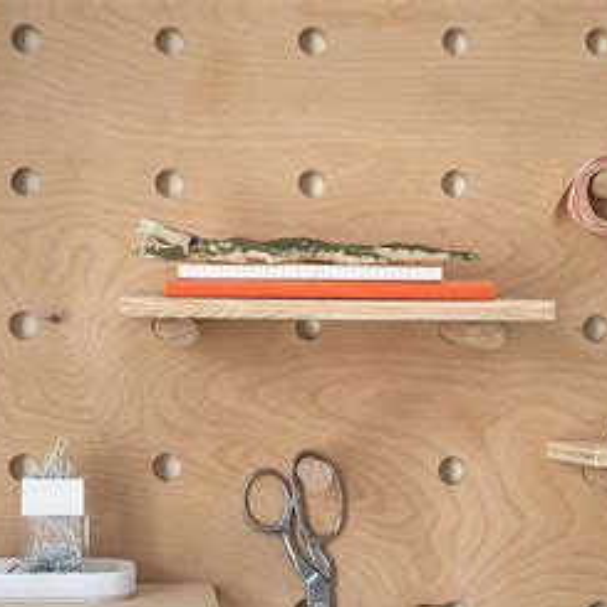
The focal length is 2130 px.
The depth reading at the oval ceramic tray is 1.56 m.
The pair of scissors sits 1.63 m from the camera.
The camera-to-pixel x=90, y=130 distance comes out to 1.65 m.
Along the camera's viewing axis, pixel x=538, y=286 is 1.66 m out.
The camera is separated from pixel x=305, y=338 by 1.66 m.
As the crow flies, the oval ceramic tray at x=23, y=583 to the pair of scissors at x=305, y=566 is 0.22 m.
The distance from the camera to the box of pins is 1.59 m.
